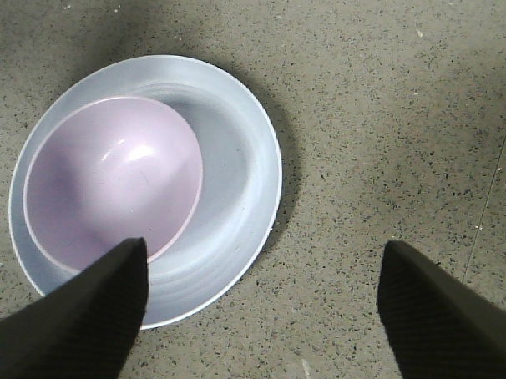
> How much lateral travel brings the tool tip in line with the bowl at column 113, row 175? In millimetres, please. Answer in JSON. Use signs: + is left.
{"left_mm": 129}
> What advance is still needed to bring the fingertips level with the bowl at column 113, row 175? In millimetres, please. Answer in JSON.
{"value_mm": 224}
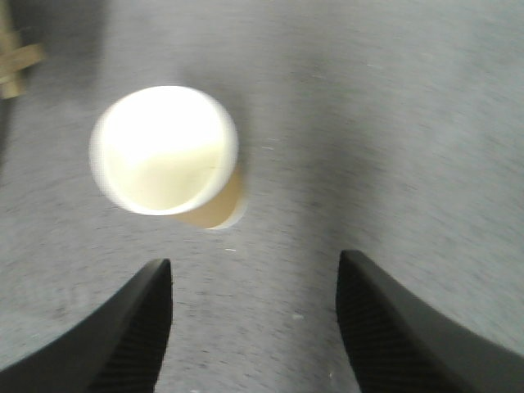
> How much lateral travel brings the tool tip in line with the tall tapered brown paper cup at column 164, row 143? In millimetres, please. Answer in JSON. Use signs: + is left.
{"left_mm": 61}
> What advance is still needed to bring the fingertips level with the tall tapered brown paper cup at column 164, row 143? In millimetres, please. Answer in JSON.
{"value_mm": 178}
